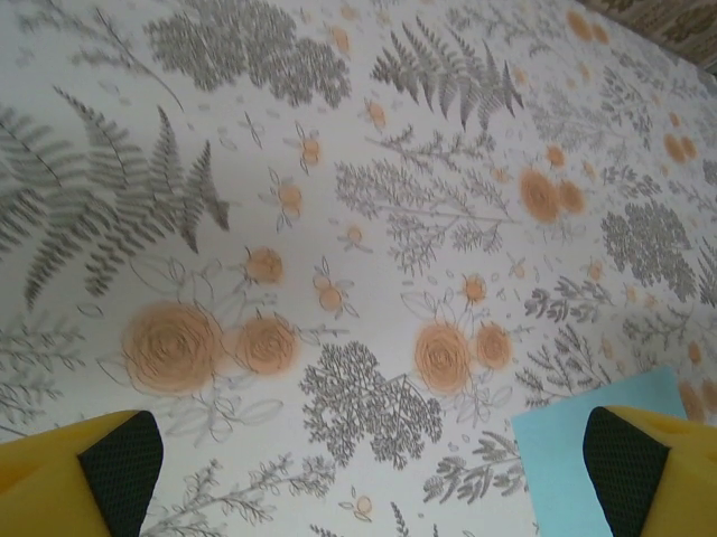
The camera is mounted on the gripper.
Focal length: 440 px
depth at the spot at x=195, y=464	18 cm
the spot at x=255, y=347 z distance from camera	21 cm
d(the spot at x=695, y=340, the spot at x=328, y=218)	37 cm
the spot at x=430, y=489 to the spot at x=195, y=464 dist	12 cm
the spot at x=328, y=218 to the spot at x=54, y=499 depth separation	18 cm
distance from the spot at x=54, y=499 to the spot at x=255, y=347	14 cm
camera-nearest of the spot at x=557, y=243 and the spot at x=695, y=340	the spot at x=557, y=243
